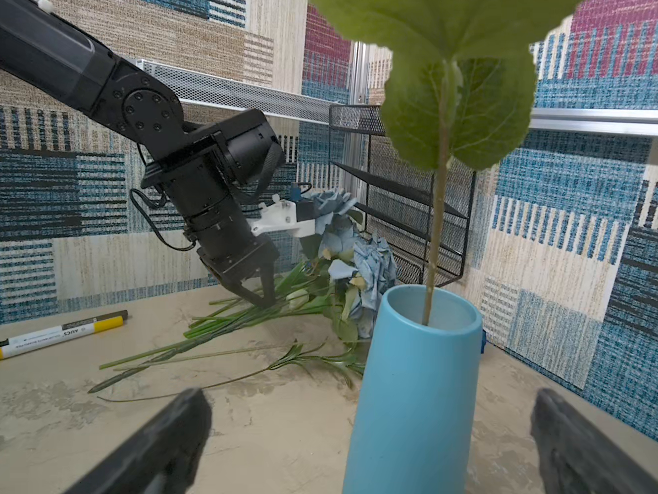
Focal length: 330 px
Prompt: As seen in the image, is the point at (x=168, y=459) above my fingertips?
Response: no

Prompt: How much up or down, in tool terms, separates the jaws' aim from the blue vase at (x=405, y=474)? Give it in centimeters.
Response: 14.8 down

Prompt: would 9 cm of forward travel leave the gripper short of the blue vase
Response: no

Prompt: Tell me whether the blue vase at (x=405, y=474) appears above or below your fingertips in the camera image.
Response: below

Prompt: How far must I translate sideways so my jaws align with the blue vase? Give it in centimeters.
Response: 2.6 right

